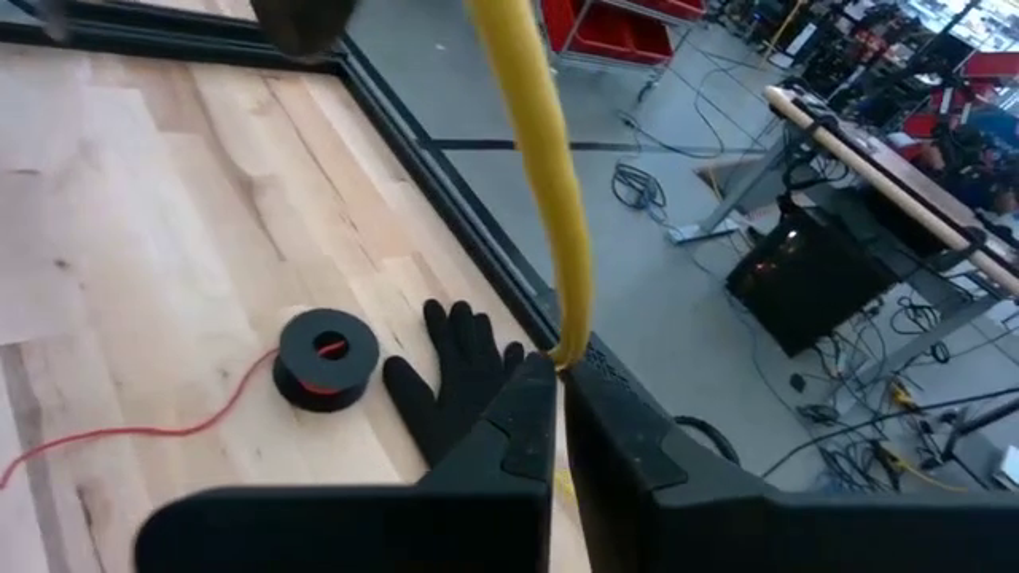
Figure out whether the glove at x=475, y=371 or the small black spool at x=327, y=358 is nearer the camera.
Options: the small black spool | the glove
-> the small black spool
